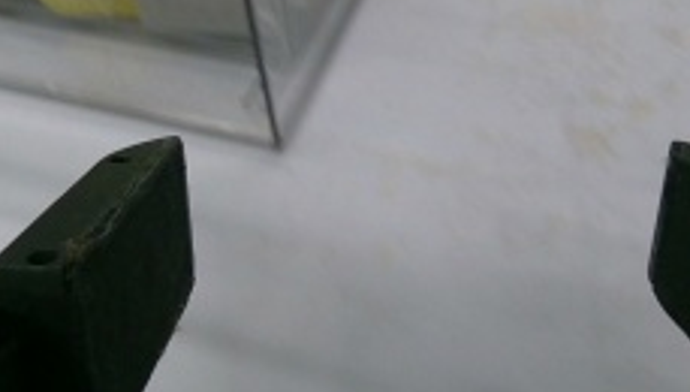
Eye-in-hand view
Point (456, 369) — depth? Answer in a sentence.
I'd say 131 mm.
Point (341, 134) or point (552, 333): which one is nearer the camera? Answer in a sentence.
It's point (552, 333).
I'd like the distance from the camera to point (206, 206). Answer in a sentence.
It's 158 mm away.
